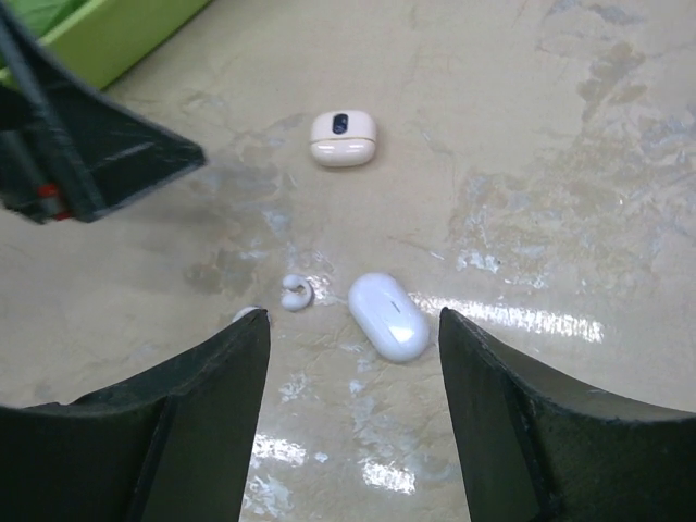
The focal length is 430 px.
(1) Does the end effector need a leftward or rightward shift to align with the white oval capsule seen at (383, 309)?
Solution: right
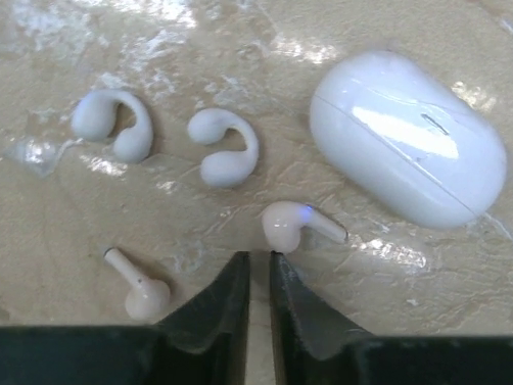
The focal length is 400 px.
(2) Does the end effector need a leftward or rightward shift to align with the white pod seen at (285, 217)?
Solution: right
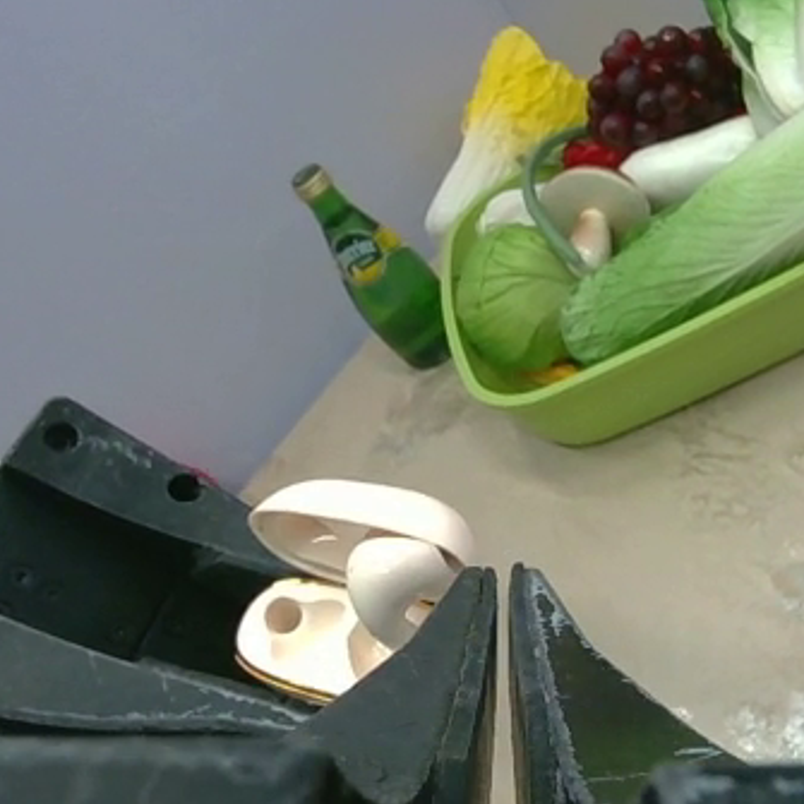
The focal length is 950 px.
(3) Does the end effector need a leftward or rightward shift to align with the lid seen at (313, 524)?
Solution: left
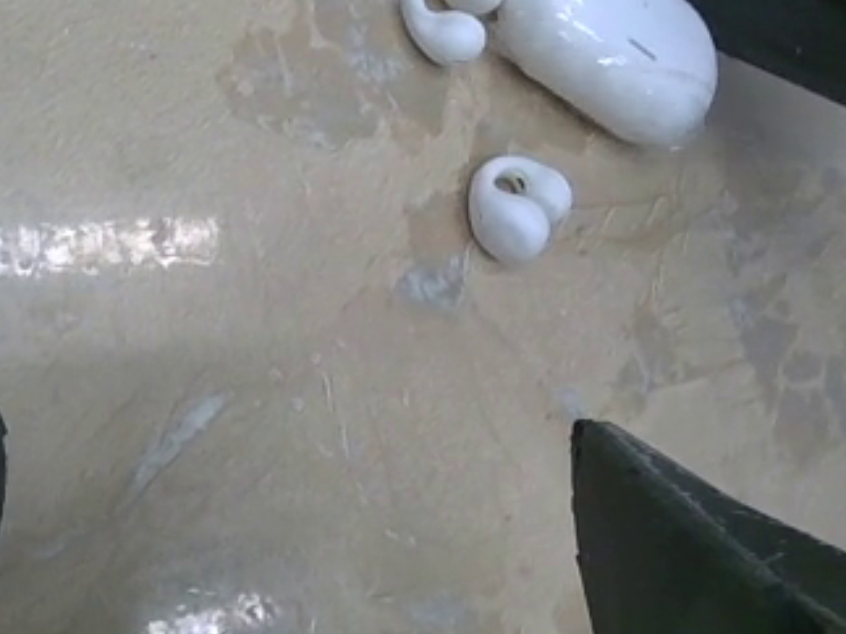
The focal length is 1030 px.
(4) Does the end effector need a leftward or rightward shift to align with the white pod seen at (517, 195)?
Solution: right
